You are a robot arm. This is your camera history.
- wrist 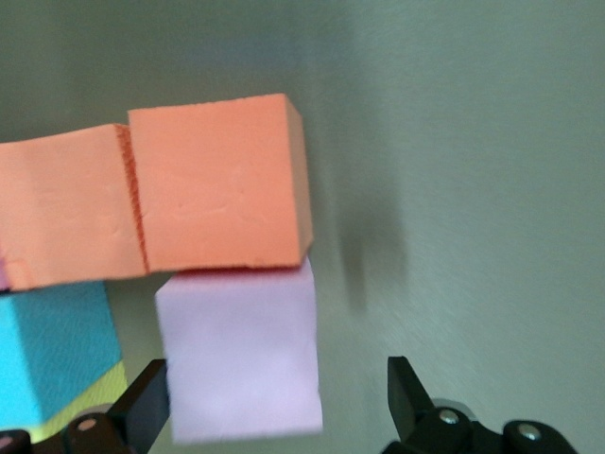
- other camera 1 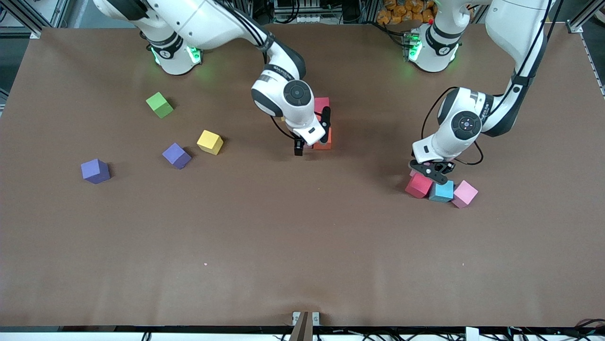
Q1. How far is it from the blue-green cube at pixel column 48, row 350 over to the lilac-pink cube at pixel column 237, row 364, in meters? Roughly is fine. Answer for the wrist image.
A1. 0.10 m

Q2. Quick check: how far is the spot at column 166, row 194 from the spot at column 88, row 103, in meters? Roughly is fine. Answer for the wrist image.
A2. 0.10 m

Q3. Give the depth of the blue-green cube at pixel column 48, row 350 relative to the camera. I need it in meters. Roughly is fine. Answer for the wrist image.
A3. 0.17 m

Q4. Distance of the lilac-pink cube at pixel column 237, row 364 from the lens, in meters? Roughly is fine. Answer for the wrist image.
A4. 0.14 m

